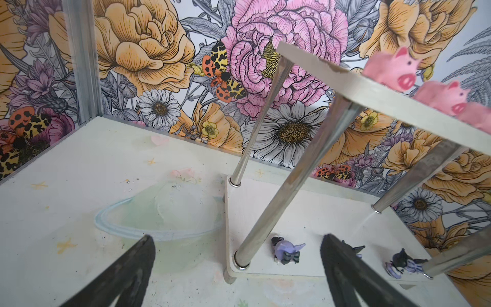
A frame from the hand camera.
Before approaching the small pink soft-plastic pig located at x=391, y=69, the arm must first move five inches to the right and three inches up.
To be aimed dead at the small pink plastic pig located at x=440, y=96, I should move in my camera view up.
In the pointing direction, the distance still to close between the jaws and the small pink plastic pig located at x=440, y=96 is five inches.
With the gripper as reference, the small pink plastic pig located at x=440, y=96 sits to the right.
